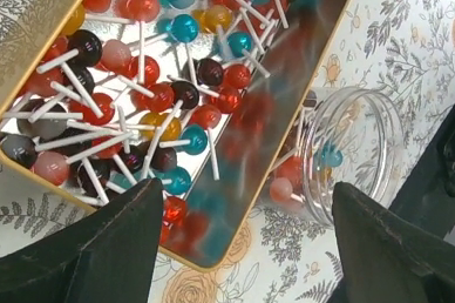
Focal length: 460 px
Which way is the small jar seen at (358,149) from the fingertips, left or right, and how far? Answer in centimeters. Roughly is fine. 9 cm to the right to line up with the small jar seen at (358,149).
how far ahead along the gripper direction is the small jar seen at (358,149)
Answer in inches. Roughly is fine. 6 in ahead.
